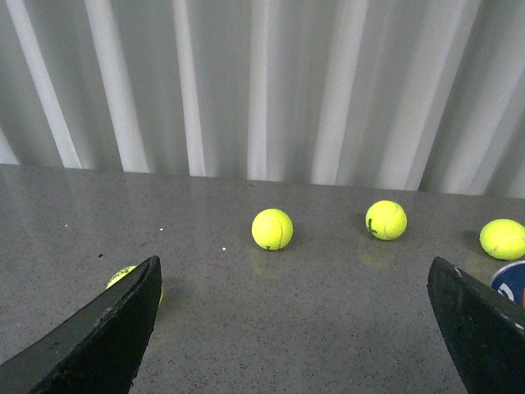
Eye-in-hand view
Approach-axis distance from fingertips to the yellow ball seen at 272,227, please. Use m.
0.348 meters.
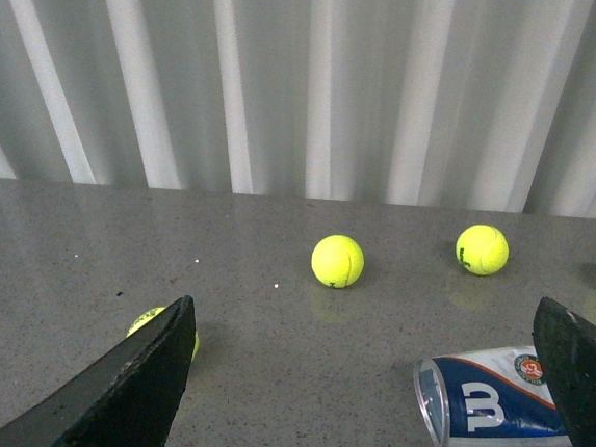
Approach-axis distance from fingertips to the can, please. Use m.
0.145 meters.
